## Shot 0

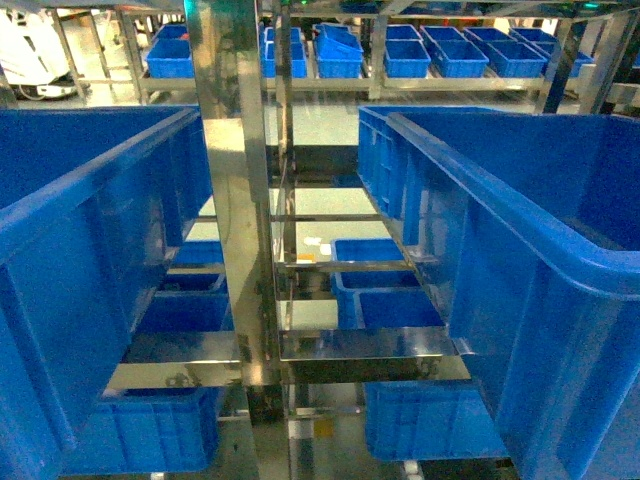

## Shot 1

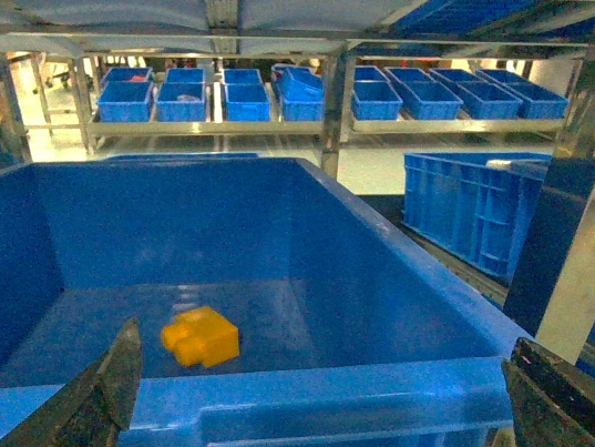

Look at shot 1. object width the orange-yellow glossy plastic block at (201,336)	6.9 cm.
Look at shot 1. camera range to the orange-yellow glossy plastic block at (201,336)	41.8 cm.
